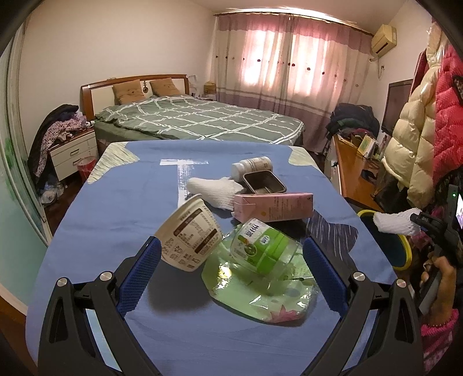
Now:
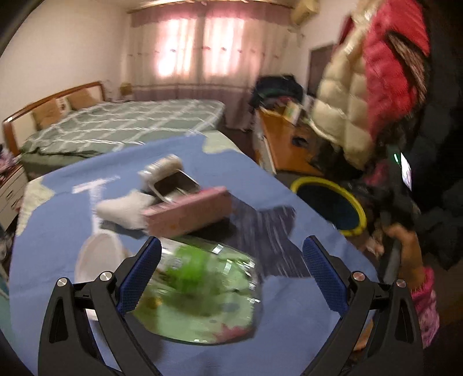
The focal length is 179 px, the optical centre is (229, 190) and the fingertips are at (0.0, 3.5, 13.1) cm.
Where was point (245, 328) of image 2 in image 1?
[299, 313]
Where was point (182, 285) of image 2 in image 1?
[261, 262]
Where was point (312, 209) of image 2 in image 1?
[371, 235]
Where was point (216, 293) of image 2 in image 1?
[284, 278]
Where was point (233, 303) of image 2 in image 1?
[296, 290]
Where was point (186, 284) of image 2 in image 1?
[265, 262]
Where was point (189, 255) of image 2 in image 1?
[276, 237]
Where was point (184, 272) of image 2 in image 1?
[269, 249]
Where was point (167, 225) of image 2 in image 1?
[259, 210]
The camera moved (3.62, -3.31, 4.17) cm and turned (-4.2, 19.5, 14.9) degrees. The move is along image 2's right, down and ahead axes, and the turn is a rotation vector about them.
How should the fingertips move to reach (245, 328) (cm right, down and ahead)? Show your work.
Match in image 1: (299, 313)
Lens distortion: too large to triangulate
Depth by eye ≈ 14.4 cm
Right of the camera ≈ 1.6 cm
Down from the camera ≈ 14.3 cm
Offset = (right, down, depth) - fingertips = (1.6, 14.3, 14.4) - (0.0, 3.5, 13.1) = (1.6, 10.8, 1.3) cm
Would the fingertips close on that exact spot? no
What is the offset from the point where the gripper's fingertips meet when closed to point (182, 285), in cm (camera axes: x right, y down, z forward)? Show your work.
Match in image 1: (261, 262)
Lens distortion: too large to triangulate
Depth by eye ≈ 15.7 cm
Right of the camera ≈ -4.8 cm
Down from the camera ≈ 9.6 cm
Offset = (right, down, depth) - fingertips = (-4.8, 9.6, 15.7) - (0.0, 3.5, 13.1) = (-4.8, 6.1, 2.6) cm
Would the fingertips close on that exact spot? no
